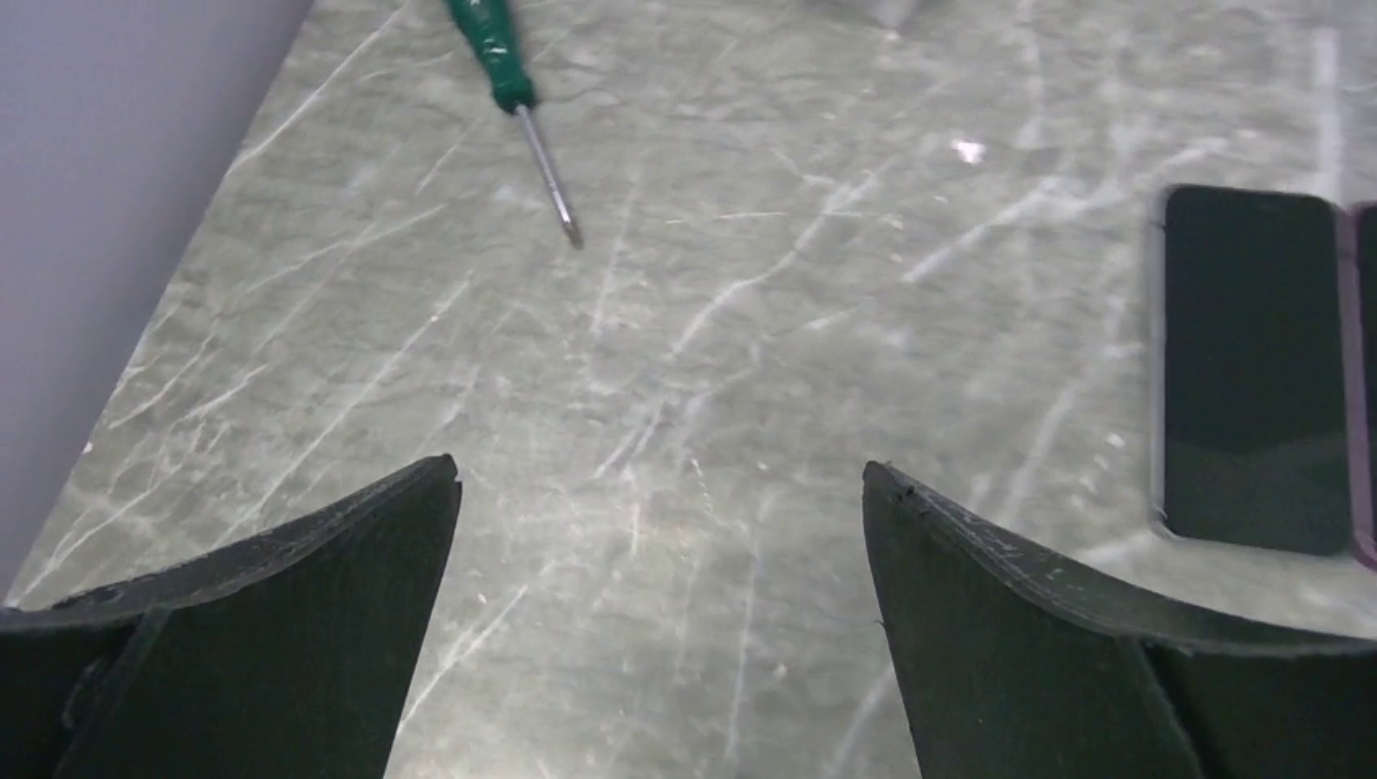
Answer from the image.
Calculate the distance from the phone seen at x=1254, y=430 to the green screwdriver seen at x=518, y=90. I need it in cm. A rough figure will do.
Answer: roughly 33 centimetres
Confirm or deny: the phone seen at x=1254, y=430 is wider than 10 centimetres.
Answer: no
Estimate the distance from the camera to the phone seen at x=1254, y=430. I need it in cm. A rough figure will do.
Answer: roughly 26 centimetres
